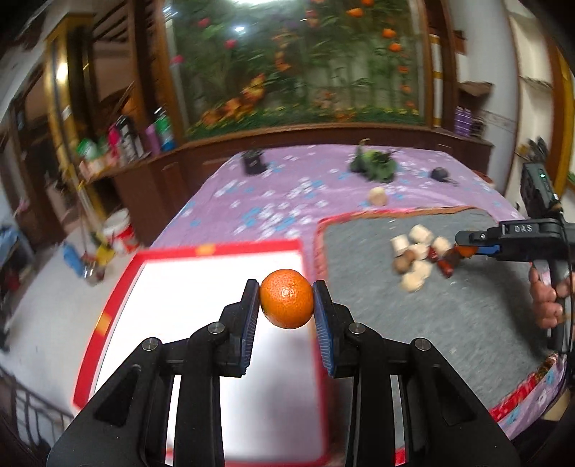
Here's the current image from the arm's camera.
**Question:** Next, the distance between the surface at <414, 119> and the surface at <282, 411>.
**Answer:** 69.3 in.

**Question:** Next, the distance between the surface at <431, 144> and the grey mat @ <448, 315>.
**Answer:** 62.6 in.

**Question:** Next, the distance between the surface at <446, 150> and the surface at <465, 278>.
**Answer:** 60.7 in.

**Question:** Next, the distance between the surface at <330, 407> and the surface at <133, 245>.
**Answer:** 79.6 in.

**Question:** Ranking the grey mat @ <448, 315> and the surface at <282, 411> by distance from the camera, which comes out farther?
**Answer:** The grey mat @ <448, 315>.

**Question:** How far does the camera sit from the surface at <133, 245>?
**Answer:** 64.1 in.

